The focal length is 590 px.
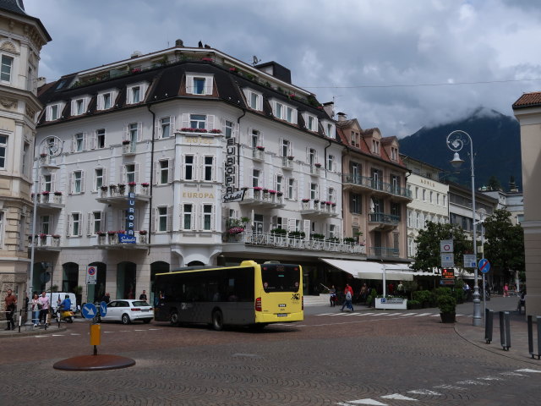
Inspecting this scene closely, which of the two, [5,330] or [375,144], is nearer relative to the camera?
[5,330]

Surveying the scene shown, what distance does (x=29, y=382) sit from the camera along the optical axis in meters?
11.5

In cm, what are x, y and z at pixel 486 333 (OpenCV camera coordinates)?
(690, 417, 1898)

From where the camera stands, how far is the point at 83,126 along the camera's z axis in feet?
153

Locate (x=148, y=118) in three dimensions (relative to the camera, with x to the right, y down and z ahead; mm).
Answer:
(-8887, -6119, 43219)

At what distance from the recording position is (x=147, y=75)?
4469cm

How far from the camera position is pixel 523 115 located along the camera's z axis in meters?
30.9

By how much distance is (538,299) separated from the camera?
28906 millimetres

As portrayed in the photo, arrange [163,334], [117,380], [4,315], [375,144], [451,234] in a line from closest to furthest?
[117,380] → [163,334] → [4,315] → [451,234] → [375,144]

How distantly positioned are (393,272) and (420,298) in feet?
14.9

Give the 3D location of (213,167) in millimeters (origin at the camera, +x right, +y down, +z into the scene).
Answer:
(-3929, -2416, 40906)

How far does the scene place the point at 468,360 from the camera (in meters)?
15.0

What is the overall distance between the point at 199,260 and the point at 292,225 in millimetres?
9715

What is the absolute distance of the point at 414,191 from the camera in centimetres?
6662

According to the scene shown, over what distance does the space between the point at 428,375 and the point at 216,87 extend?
32695 millimetres

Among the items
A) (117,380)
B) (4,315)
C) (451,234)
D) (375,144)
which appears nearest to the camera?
(117,380)

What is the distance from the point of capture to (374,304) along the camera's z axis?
1688 inches

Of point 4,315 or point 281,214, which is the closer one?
point 4,315

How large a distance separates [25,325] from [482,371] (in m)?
19.7

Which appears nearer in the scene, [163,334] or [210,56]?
[163,334]

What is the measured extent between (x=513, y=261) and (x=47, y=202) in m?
43.3

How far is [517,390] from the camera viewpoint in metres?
10.7

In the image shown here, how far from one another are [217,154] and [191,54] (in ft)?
29.8
